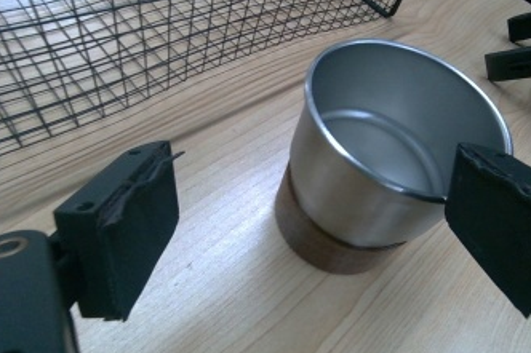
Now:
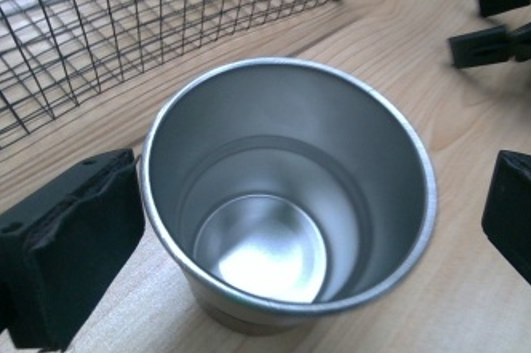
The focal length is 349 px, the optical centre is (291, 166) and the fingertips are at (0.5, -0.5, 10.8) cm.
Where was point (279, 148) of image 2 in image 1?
[361, 121]
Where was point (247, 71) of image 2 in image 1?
[358, 48]
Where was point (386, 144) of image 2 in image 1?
[462, 115]
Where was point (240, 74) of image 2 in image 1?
[353, 50]
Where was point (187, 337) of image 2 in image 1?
[276, 272]
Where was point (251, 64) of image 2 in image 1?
[362, 43]
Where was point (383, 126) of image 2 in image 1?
[463, 100]
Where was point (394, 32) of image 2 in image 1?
[436, 48]
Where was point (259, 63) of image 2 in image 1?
[367, 42]
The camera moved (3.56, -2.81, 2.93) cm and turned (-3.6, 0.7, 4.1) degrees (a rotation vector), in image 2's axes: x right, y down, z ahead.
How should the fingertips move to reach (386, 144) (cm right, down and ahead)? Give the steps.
Match in image 1: (462, 115)
Lens distortion: small
With the camera's turn undone = (462, 115) rotated by (3.6, -0.7, -4.1) degrees = (454, 81)
Parallax in x = 454 - 386 = 68 px
Pixels from centre = 454 - 291 = 163 px
Depth = (focal length · move right - pixels from centre · move ahead) / parallax = (349 · 3.56 - 163 · 2.93) / 68 = (1242.44 - 477.59) / 68 = 764.85 / 68 = 11.2 cm
Right of the camera = (x - centre x) · depth / focal length = (386 - 291) · 11.2 / 349 = 3.0 cm
Down from the camera = (y - centre y) · depth / focal length = (144 - 166) · 11.2 / 349 = -0.7 cm
From the fingertips = (right, down, depth) - fingertips = (3.0, -0.7, 11.2) - (0.5, -0.5, 10.8) = (2.5, -0.2, 0.4) cm
Is that point where the fingertips would close? maybe
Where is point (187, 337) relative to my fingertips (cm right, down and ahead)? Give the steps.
Match in image 1: (276, 272)
Lens distortion: small
With the camera's turn undone = (276, 272) rotated by (3.6, -0.7, -4.1) degrees = (279, 249)
Parallax in x = 279 - 187 = 92 px
Pixels from centre = 279 - 291 = -12 px
Depth = (focal length · move right - pixels from centre · move ahead) / parallax = (349 · 3.56 - (-12) · 2.93) / 92 = (1242.44 - (-35.16)) / 92 = 1277.6 / 92 = 13.9 cm
Right of the camera = (x - centre x) · depth / focal length = (187 - 291) · 13.9 / 349 = -4.1 cm
Down from the camera = (y - centre y) · depth / focal length = (337 - 166) · 13.9 / 349 = 6.8 cm
From the fingertips = (right, down, depth) - fingertips = (-4.1, 6.8, 13.9) - (0.5, -0.5, 10.8) = (-4.6, 7.3, 3.1) cm
Is that point where the fingertips would close? no
